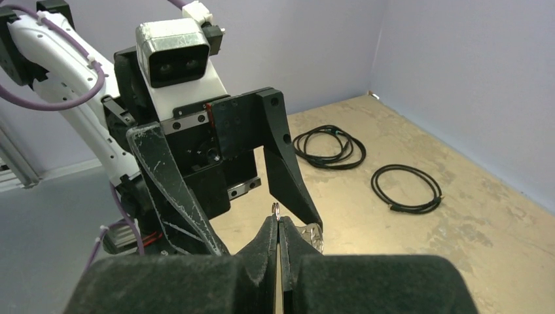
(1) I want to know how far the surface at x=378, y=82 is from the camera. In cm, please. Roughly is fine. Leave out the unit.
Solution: 99
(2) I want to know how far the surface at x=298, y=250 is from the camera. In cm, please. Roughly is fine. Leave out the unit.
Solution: 9
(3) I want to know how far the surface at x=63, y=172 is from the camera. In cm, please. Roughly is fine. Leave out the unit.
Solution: 70
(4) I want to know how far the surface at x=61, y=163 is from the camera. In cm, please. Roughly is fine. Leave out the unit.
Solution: 71
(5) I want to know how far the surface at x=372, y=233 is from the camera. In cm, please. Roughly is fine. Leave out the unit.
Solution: 57
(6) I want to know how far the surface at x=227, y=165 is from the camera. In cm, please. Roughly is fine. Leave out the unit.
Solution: 25
